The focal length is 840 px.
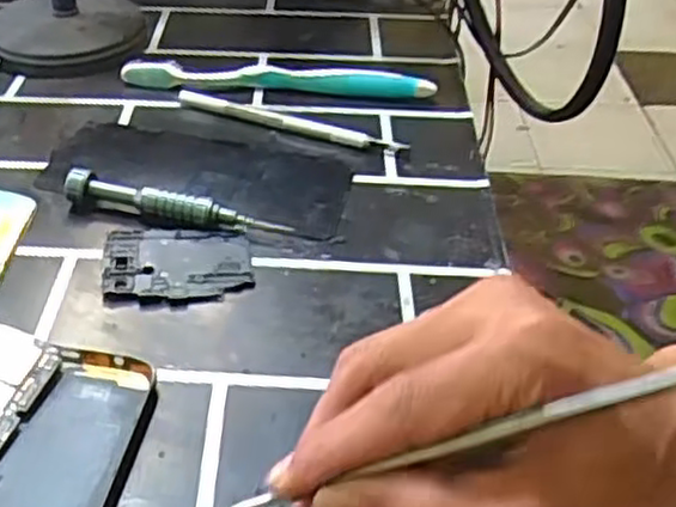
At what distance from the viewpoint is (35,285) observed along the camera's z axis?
360 millimetres

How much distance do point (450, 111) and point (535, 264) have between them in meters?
1.135

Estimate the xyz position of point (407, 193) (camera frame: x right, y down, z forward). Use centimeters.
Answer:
(3.4, -3.1, 43.1)

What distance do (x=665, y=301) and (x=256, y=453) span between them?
54.52 inches

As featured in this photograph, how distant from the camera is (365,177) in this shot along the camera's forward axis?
1.437 feet

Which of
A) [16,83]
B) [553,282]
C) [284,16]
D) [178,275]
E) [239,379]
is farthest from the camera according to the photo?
[553,282]

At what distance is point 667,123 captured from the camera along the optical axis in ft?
6.714

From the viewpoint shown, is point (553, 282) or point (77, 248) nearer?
point (77, 248)

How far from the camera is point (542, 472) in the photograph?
0.243 m

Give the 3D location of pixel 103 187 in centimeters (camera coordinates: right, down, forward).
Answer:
(-11.4, -3.2, 39.6)

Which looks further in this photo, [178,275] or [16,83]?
[16,83]

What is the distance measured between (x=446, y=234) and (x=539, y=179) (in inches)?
59.64

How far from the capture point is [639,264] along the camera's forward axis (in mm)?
1660

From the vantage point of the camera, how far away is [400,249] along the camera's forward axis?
1.292ft

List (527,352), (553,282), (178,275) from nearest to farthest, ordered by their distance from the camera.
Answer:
(527,352)
(178,275)
(553,282)

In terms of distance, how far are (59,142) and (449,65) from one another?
10.10 inches

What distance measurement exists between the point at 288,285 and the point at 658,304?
1313 millimetres

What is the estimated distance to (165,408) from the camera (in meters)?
0.316

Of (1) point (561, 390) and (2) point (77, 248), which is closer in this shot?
(1) point (561, 390)

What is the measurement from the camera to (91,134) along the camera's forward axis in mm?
451

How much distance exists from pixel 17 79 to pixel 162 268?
20.9 cm

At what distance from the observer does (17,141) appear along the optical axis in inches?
17.49

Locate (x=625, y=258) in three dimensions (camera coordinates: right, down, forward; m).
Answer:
(0.540, 0.006, 1.667)
